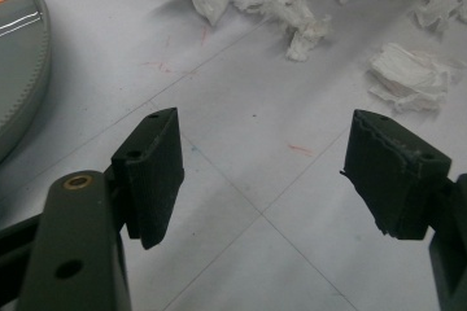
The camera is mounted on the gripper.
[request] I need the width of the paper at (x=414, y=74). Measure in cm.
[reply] I'd estimate 4.5 centimetres.
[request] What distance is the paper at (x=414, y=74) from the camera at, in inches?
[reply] It's 7.0 inches away.
